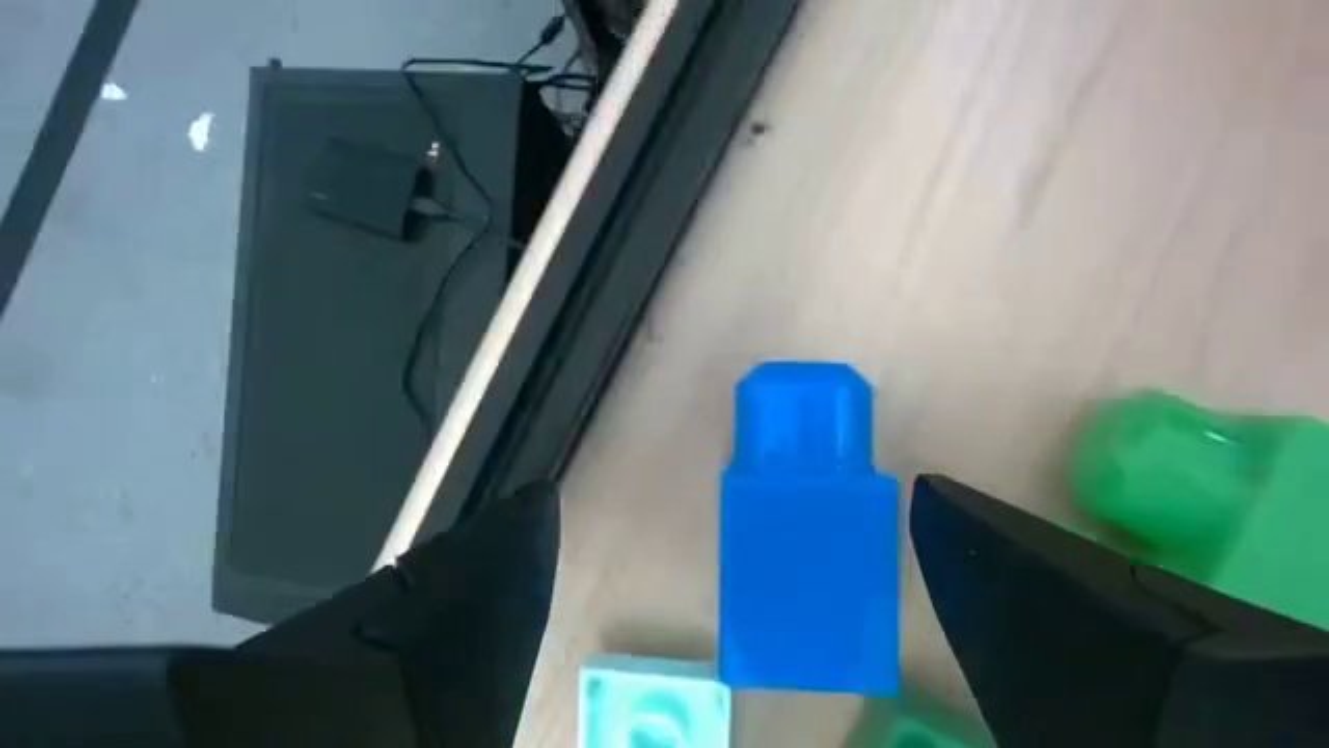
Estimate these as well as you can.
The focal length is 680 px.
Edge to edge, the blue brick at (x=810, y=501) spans 0.029 m.
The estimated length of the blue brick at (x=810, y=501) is 0.055 m.
